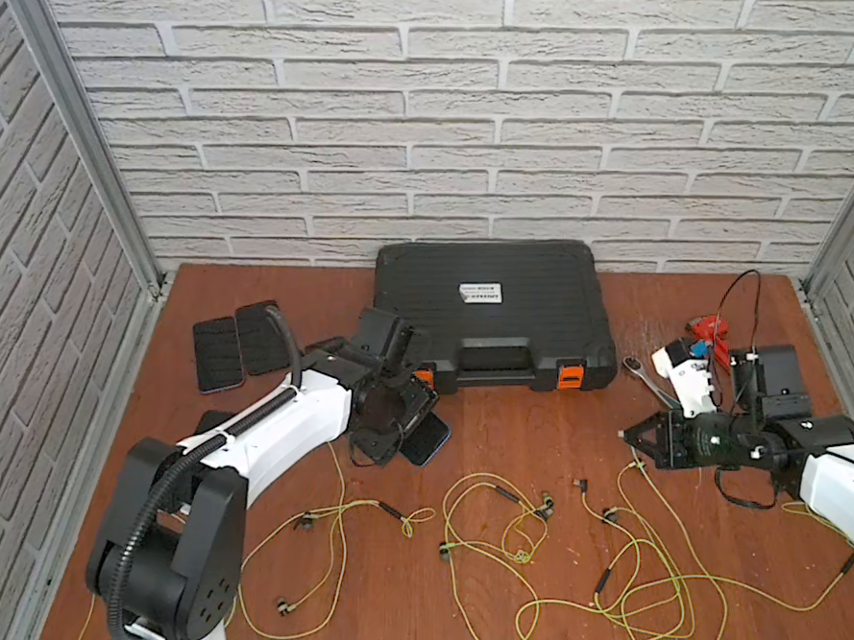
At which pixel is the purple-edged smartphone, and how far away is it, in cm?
(217, 356), 111.2 cm
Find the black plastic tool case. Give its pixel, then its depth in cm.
(504, 313), 110.7 cm
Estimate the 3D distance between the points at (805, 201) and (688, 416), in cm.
59.0
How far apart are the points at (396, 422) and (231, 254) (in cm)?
59.3
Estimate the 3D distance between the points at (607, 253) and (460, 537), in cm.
57.6
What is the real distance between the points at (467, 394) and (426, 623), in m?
0.349
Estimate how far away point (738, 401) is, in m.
0.711
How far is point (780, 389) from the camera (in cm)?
67.5
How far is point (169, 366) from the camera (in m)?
1.115
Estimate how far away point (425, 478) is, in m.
0.991
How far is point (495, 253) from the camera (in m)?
1.188
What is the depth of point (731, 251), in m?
1.229
